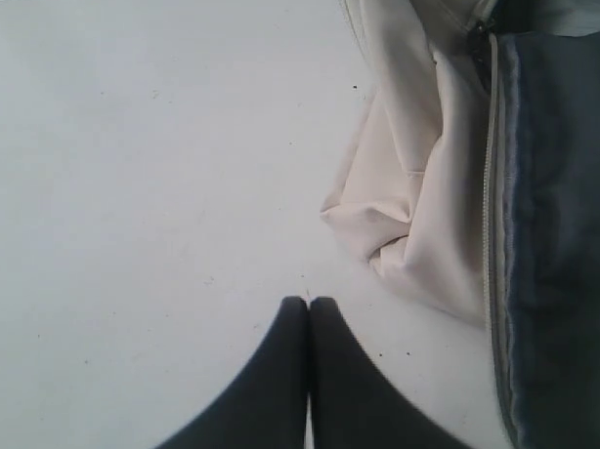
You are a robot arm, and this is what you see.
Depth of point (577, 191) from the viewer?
Around 180mm.
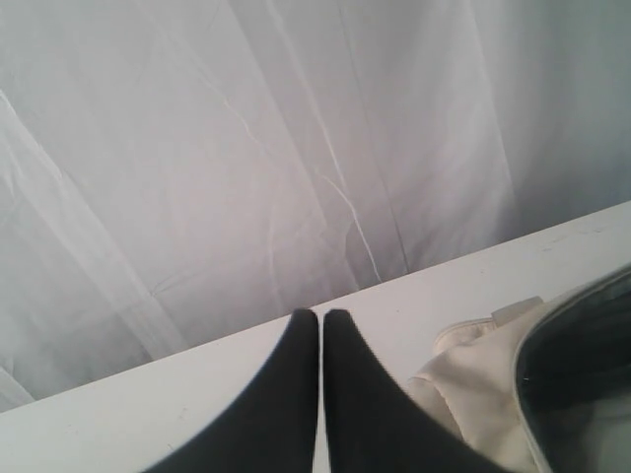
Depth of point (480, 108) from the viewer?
Around 636mm.
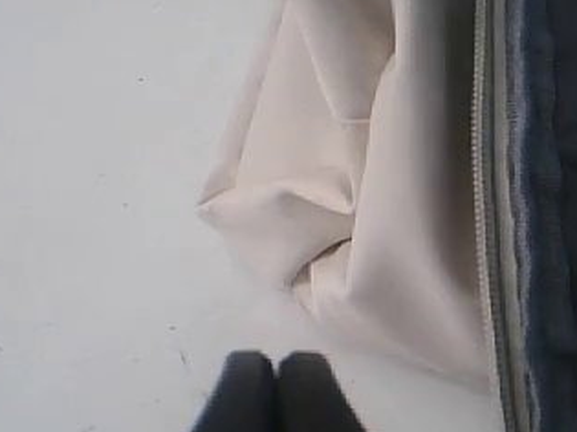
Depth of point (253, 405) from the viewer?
Around 100mm.
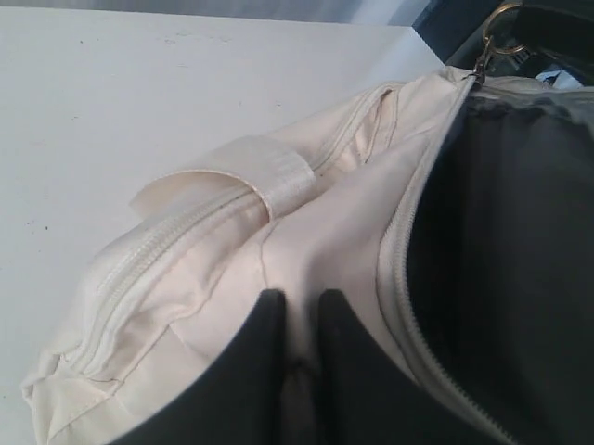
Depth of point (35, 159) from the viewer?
Around 297mm.
